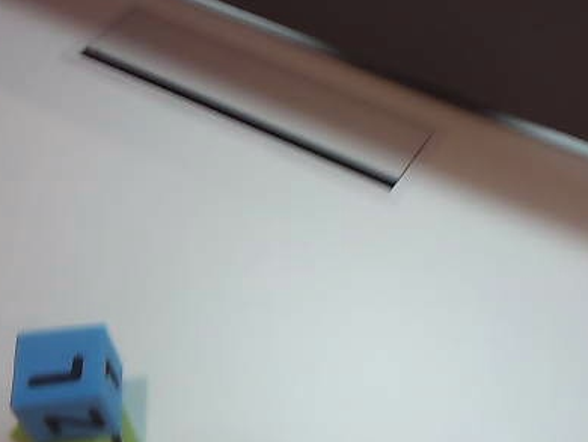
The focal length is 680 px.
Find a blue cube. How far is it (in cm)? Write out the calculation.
Pixel: (67, 382)
Edge pixels: (60, 329), (71, 438)
Size in the image = sqrt((71 - 60)^2 + (438 - 329)^2) = 110 px
True size ≈ 6.6 cm
Distance = focal length * true size / size in the image = 680 * 6.6 / 110 = 40.8 cm
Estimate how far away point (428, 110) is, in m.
0.71
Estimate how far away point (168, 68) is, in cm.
72.1
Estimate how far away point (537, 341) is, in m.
0.55
